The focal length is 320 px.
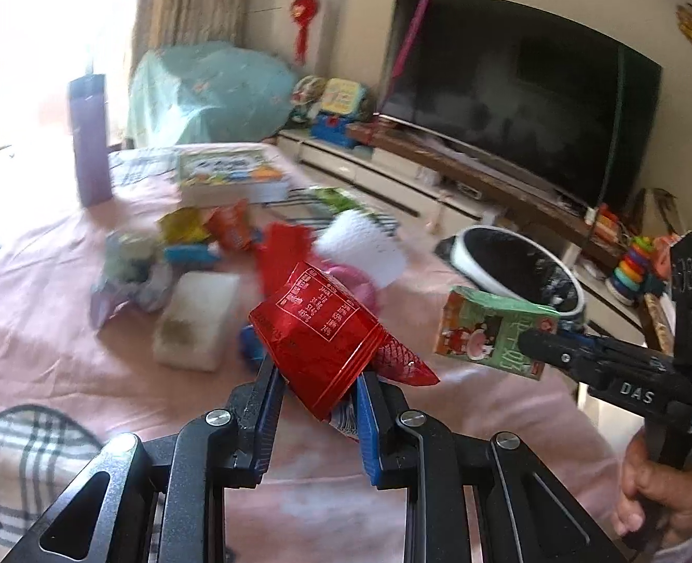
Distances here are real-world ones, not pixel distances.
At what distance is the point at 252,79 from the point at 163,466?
1890 mm

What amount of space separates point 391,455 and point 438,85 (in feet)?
4.93

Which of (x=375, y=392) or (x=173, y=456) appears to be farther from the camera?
(x=375, y=392)

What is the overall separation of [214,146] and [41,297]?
1.637ft

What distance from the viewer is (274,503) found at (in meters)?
0.14

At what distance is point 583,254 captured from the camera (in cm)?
95.9

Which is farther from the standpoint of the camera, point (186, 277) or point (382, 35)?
point (382, 35)

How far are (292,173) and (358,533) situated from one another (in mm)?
528

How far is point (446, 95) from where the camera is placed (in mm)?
1194

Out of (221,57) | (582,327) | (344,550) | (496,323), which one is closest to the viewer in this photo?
(344,550)

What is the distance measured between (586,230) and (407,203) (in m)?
0.74

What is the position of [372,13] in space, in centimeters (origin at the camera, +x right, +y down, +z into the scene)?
(19.8, -148.0, 131.7)

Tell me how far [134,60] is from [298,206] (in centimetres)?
215.3

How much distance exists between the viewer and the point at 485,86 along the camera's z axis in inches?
41.78

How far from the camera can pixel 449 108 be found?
1.21 meters

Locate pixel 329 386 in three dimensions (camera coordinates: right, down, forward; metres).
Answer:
(-0.005, 0.034, 0.100)

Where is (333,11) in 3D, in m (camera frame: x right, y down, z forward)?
(-0.026, -1.598, 1.406)

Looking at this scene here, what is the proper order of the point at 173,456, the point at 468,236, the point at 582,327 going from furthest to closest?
the point at 468,236
the point at 582,327
the point at 173,456

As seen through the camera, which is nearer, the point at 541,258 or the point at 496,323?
the point at 496,323

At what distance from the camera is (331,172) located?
58.26 inches

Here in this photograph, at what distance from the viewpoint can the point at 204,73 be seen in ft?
4.63

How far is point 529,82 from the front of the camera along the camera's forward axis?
0.93 m

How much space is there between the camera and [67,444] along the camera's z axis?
0.409 ft
